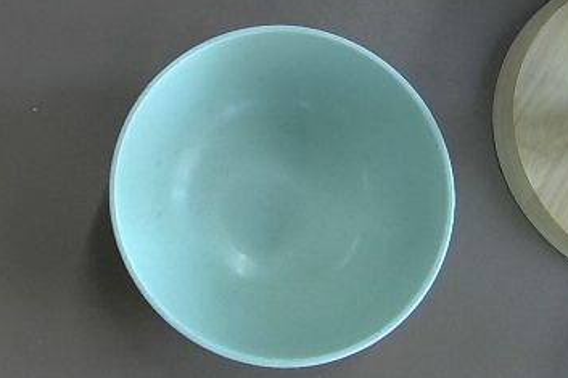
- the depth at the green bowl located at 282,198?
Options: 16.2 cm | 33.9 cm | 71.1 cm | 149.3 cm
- 33.9 cm
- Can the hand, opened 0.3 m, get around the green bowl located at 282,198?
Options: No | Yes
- Yes
